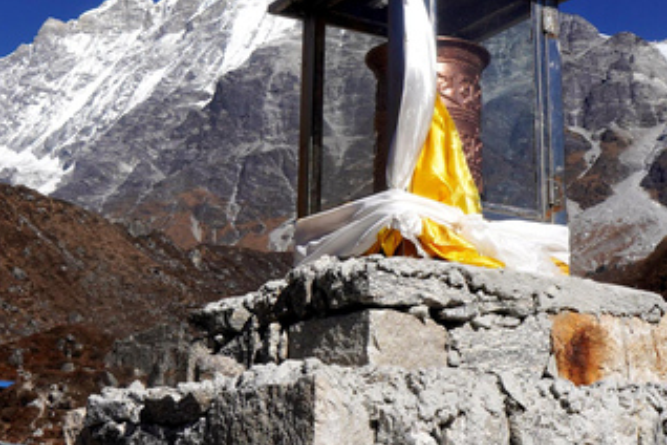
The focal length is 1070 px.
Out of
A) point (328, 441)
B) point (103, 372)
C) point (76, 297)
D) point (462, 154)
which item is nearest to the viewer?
point (328, 441)

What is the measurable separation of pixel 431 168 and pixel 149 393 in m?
1.58

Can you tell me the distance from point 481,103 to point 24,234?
161 ft

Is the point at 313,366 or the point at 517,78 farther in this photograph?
the point at 517,78

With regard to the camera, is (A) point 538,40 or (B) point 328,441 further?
(A) point 538,40

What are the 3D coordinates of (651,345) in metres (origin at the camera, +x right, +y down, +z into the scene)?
(1.36, 0.51, 4.83)

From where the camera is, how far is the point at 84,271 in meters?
51.9

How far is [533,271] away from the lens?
4.73 meters

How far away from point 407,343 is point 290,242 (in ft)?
4.86

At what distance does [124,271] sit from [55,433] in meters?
26.0

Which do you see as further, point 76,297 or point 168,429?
point 76,297

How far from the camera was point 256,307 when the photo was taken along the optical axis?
4796mm

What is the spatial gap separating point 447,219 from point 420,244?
22 centimetres

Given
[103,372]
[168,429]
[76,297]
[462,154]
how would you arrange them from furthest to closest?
[76,297] → [103,372] → [462,154] → [168,429]

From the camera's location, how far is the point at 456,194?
4.81 metres

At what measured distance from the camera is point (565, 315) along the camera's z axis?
452 centimetres

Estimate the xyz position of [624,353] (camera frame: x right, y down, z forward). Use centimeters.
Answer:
(120, 53, 467)

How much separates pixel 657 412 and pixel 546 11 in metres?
2.01

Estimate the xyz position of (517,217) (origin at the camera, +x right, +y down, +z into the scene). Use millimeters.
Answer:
(839, -34, 5051)

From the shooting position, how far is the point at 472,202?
191 inches

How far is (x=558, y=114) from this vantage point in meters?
5.18

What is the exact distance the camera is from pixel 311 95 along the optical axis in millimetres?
5472

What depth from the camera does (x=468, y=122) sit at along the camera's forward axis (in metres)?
5.02
